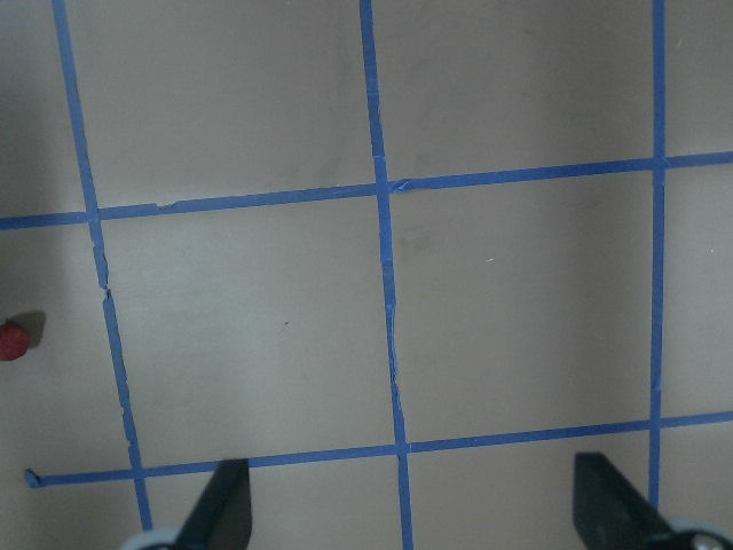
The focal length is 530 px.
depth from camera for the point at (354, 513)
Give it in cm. Maybe 50.3 cm.
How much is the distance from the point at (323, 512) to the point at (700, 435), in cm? 36.3 cm
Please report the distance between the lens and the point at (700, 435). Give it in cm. The camera is 49.9 cm from the point at (700, 435).
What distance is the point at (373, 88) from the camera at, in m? Around 0.438 m.
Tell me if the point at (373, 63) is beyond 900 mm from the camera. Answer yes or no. No.
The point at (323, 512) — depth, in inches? Close to 19.7 in.
